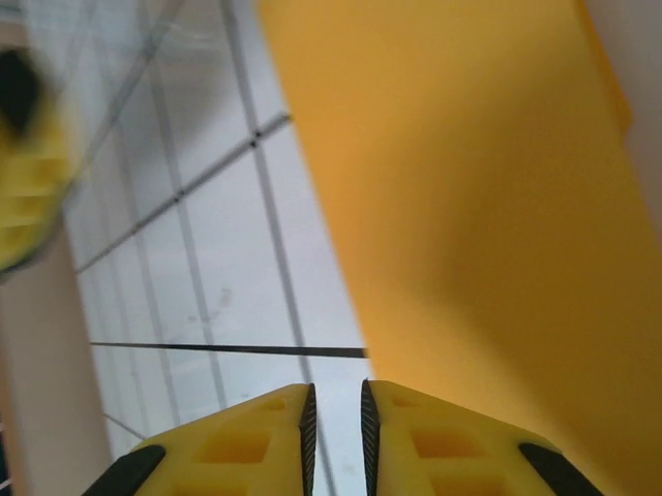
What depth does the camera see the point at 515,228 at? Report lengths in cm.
10.5 cm
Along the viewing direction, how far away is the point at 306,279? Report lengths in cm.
17.6 cm
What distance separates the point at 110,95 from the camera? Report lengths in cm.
34.5 cm
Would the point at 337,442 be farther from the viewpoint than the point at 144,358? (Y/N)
N
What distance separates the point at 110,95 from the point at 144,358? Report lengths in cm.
23.5 cm
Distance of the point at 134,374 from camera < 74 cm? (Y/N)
Y
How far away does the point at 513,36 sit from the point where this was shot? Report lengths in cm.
9.9 cm
